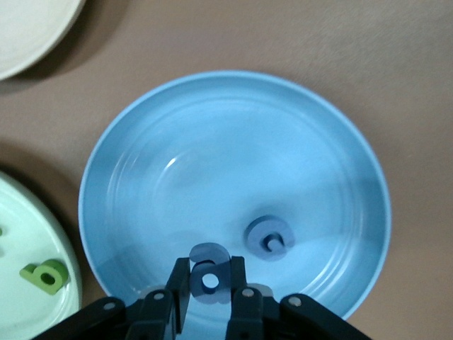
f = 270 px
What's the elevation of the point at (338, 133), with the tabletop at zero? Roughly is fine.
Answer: 2 centimeters
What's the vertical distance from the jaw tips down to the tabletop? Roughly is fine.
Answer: 4 centimeters
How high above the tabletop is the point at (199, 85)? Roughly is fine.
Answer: 2 centimeters
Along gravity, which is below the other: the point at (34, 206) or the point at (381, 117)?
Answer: the point at (381, 117)
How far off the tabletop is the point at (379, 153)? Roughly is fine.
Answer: 0 centimeters
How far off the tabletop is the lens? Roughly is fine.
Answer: 19 centimeters
